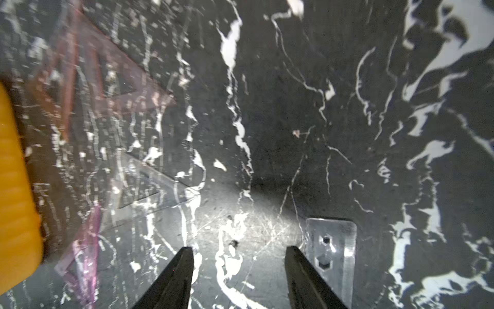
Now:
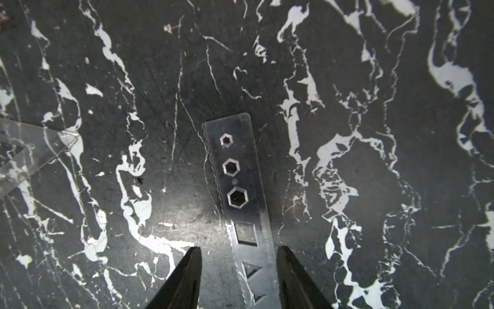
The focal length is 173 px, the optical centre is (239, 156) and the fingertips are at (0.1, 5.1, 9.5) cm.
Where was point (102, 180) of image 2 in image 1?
[207, 232]
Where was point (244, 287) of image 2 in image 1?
out of view
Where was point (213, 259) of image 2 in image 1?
out of view
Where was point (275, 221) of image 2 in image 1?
out of view
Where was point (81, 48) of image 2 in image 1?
[219, 132]
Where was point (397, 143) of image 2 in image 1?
out of view
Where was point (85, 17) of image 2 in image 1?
[229, 110]
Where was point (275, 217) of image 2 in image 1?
out of view
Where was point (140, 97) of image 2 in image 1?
[256, 180]
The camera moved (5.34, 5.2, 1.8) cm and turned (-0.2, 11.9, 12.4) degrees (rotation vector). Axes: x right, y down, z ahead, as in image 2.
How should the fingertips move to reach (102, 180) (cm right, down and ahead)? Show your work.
Match in image 1: (207, 232)
Lens distortion: small
Corrected for the turn = (207, 232) rotated by (0.2, -11.9, -12.4) degrees = (187, 245)
Parallax in x = 187 - 102 = 85 px
Pixels from centre = 187 - 239 = -52 px
Depth = (focal length * move right - pixels from centre * move ahead) / parallax = (173 * 5.34 - (-52) * 1.8) / 85 = (923.82 - (-93.6)) / 85 = 1017.42 / 85 = 12.0 cm
Right of the camera: about -9.5 cm
Down from the camera: about 1.5 cm
Offset = (right, down, depth) - fingertips = (-9.5, 1.5, 12.0) - (0.1, 5.1, 9.5) = (-9.6, -3.6, 2.5) cm
Between the fingers? no
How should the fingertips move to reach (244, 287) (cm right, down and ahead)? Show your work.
Match in image 1: out of view, so can't triangulate
Depth by eye: about 13.5 cm
Right of the camera: about 0.3 cm
Down from the camera: about 9.5 cm
Offset = (right, down, depth) - fingertips = (0.3, 9.5, 13.5) - (0.1, 5.1, 9.5) = (0.2, 4.4, 4.0) cm
Between the fingers? no
